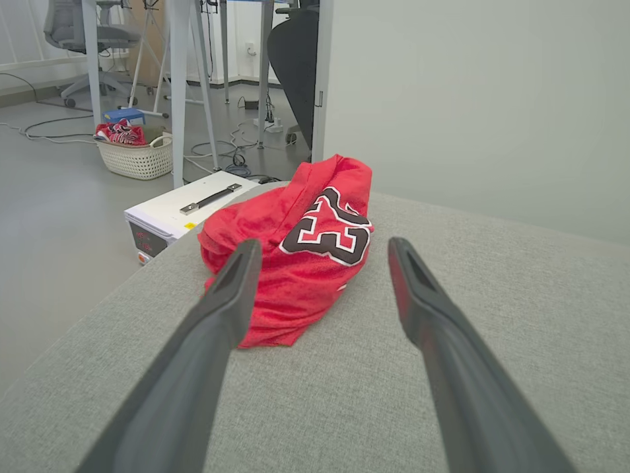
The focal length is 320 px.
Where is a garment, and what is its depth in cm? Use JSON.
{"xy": [298, 251], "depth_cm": 27.9}
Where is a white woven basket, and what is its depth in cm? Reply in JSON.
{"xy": [137, 159], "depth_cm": 126.9}
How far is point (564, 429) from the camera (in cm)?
21.2
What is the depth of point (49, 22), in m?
1.919
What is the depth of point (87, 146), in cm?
172.7
